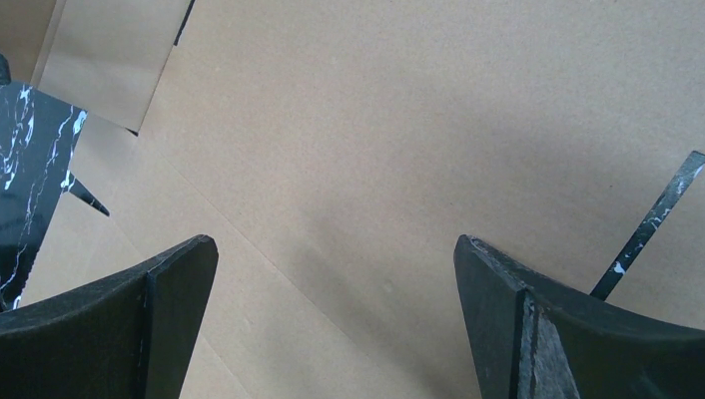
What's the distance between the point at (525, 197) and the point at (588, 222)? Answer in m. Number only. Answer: 0.021
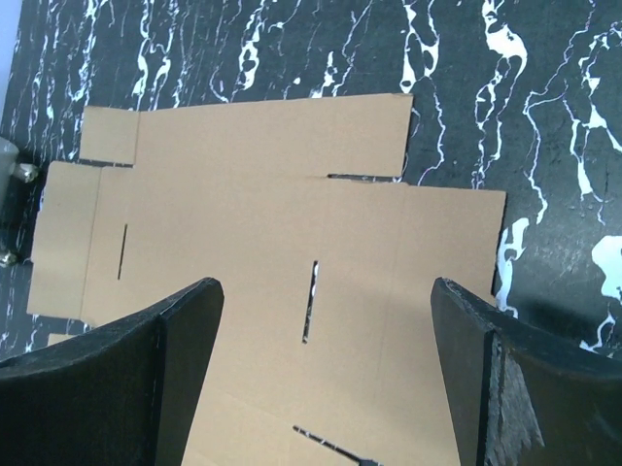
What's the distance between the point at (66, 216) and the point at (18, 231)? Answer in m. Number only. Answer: 0.202
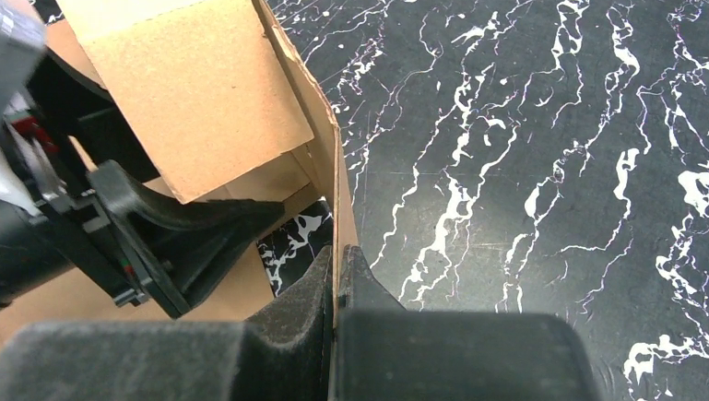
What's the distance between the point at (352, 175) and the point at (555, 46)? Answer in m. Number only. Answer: 0.237
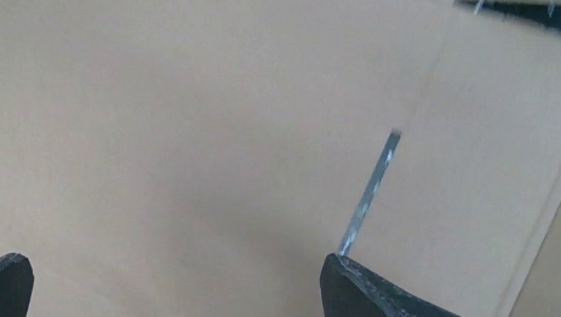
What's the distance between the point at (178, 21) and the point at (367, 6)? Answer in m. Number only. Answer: 0.086
